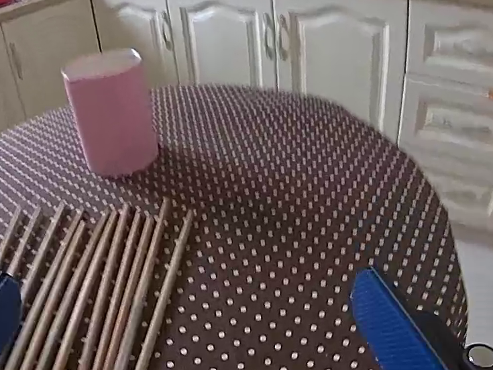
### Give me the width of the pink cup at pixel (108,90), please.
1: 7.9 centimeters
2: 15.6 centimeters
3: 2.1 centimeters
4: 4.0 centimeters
1

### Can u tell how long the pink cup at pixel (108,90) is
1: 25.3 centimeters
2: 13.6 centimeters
2

